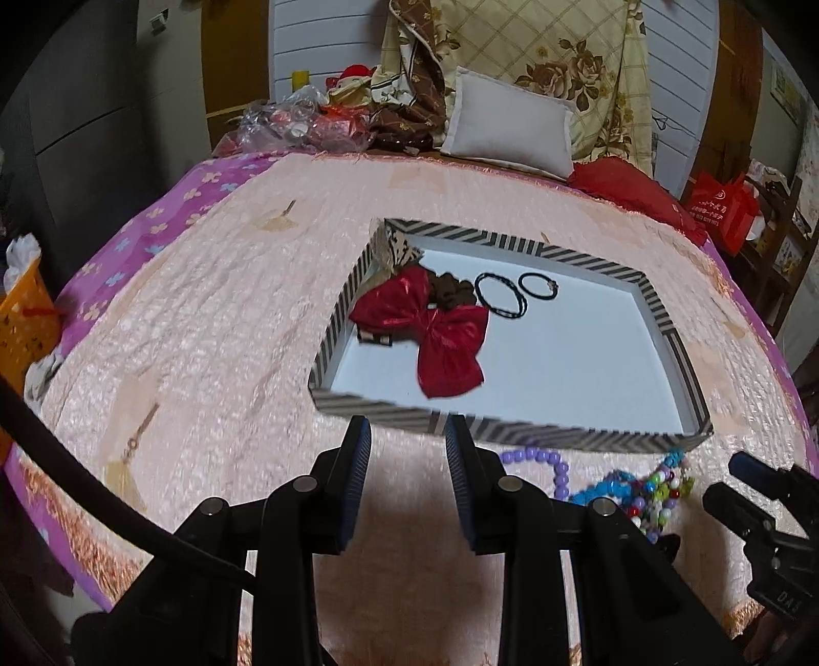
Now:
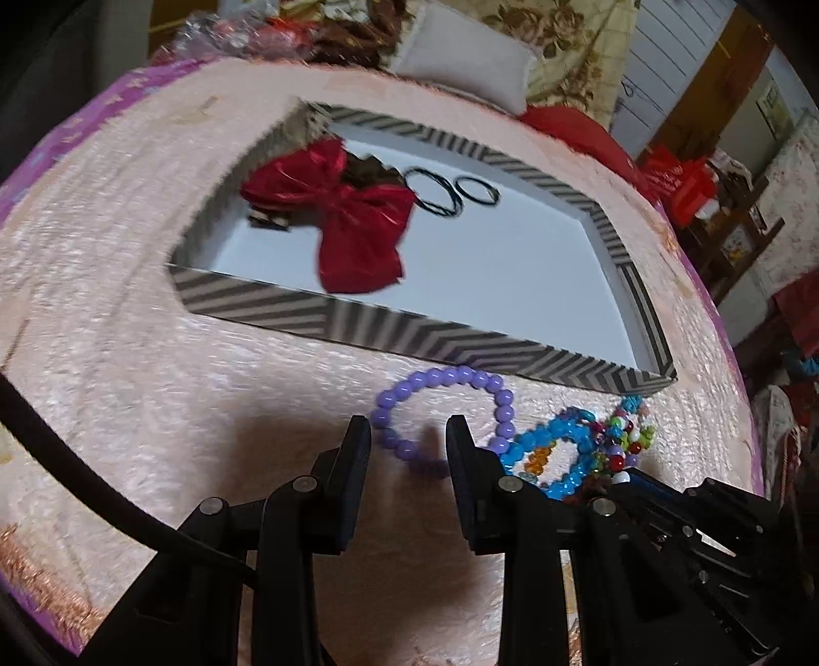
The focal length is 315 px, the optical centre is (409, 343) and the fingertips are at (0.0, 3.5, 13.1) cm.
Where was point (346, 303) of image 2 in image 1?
[444, 413]
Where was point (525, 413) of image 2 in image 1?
[578, 478]
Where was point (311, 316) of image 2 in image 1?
[419, 421]
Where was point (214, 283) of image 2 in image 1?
[345, 400]
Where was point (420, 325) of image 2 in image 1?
[496, 425]
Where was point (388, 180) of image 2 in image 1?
[464, 295]
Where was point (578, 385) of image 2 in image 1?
[623, 451]
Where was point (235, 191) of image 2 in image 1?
[344, 316]
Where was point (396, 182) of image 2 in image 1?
[471, 295]
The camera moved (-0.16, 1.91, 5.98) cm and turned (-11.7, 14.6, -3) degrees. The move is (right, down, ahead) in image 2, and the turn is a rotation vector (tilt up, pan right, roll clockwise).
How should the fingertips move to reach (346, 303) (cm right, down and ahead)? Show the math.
Same point in image 1: (444, 413)
Lens distortion: too large to triangulate
Depth ≈ 12.1 cm
Right of the camera = (x - centre x) * depth / focal length = (346 - 409) * 12.1 / 315 = -2.4 cm
Down from the camera = (y - centre y) * depth / focal length = (303 - 343) * 12.1 / 315 = -1.5 cm
Offset = (right, down, depth) - fingertips = (-2.4, -1.5, 12.1) - (0.0, 3.5, 13.1) = (-2.4, -5.0, -1.0) cm
Is that point where the fingertips would close? no
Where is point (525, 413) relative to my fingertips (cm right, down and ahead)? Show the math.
Same point in image 1: (578, 478)
Lens distortion: too large to triangulate
Depth ≈ 16.6 cm
Right of the camera ≈ 6.5 cm
Down from the camera ≈ 3.9 cm
Offset = (right, down, depth) - fingertips = (6.5, 3.9, 16.6) - (0.0, 3.5, 13.1) = (6.5, 0.4, 3.5) cm
Is that point where the fingertips would close? no
